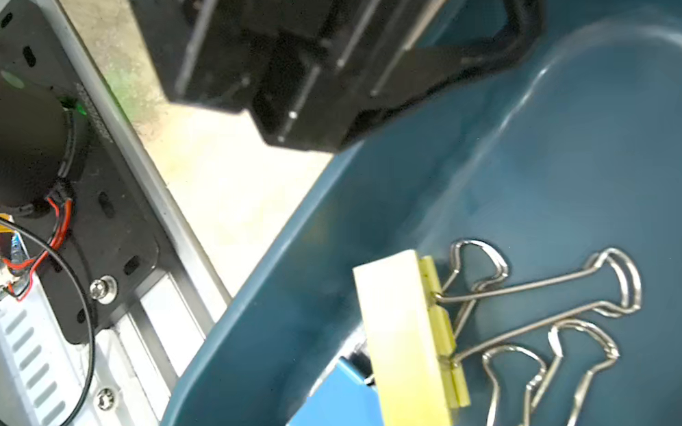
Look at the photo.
<question>Could you tell me how far apart point x=295, y=91 and the yellow binder clip at x=409, y=355 really are?
A. 3.1 centimeters B. 5.3 centimeters C. 9.0 centimeters</question>
<answer>C. 9.0 centimeters</answer>
<question>From this vantage point, how far off is the yellow binder clip at x=409, y=355?
A. 14.3 centimeters B. 21.7 centimeters</question>
<answer>A. 14.3 centimeters</answer>
<question>Who is nearer to the camera, point x=295, y=91 or point x=589, y=257?
A. point x=589, y=257 B. point x=295, y=91</question>
<answer>B. point x=295, y=91</answer>
